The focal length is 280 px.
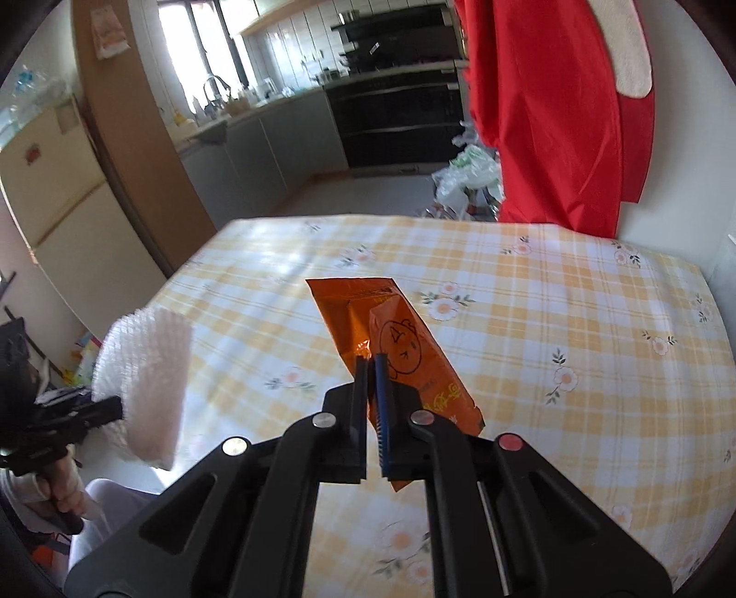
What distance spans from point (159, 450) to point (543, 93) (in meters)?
0.55

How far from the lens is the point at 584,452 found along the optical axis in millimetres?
182

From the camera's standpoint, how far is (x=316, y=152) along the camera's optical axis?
200.5cm

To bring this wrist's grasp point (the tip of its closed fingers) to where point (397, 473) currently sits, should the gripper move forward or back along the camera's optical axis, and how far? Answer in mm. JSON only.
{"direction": "back", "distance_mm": 63}

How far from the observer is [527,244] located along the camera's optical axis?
0.40 metres

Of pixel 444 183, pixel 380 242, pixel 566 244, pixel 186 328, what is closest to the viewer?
pixel 186 328

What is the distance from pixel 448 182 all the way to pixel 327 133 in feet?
4.21

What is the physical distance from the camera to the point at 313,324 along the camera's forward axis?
0.39 metres

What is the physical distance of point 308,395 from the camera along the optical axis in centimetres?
31.2

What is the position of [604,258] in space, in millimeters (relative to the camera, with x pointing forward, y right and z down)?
(334, 377, -58)

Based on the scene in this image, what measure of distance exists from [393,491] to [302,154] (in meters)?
2.26

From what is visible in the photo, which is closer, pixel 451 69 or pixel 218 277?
pixel 218 277

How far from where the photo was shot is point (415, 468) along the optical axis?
6.6 centimetres

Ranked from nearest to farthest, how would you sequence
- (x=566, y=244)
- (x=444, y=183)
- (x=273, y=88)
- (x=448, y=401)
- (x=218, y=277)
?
(x=448, y=401) < (x=566, y=244) < (x=218, y=277) < (x=444, y=183) < (x=273, y=88)

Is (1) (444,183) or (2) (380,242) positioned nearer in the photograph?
(2) (380,242)

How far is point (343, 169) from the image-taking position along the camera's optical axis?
6.793 ft

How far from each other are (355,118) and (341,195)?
22.77 inches

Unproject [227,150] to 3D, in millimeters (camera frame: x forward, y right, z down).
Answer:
(1369, -832, -850)

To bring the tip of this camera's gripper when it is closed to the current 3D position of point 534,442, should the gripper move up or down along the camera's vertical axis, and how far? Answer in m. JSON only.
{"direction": "down", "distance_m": 0.105}

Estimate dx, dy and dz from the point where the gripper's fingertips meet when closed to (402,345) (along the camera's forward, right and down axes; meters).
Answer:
(0.008, 0.015, -0.011)

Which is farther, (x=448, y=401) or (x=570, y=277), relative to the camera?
(x=570, y=277)

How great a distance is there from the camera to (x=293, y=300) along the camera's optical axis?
439 millimetres

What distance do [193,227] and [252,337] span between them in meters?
1.12

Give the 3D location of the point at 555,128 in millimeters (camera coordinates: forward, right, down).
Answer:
(284, 264, -235)

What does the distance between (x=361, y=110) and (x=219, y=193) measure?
3.582 feet

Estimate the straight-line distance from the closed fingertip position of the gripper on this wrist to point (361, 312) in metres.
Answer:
0.03

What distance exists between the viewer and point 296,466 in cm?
6.1
